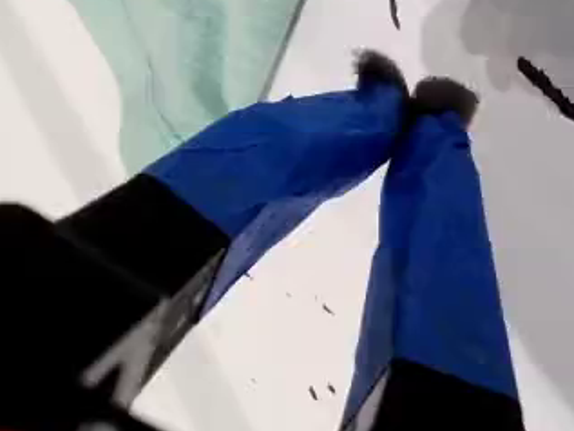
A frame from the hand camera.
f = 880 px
**Question:** The spot at pixel (24, 76) is it farther from camera than the spot at pixel (522, 212)? True or false?
**Answer:** True

**Question:** How far do you reckon the spot at pixel (86, 84) is from the spot at pixel (24, 76) (cm)? Number only.
**Answer:** 6.3

**Question:** From where this photo was taken, how far away is the spot at pixel (544, 53) (cm)? Number only.
**Answer:** 16.0

**Question:** For this image, determine the depth of the spot at pixel (76, 163). I need it in cm. Number only.
**Answer:** 37.6

**Question:** Given the spot at pixel (553, 290) and the spot at pixel (64, 80), return the one farther from the camera.
**Answer:** spot at pixel (64, 80)

**Question:** The spot at pixel (86, 84) — depth (cm)? Number only.
**Answer:** 34.4

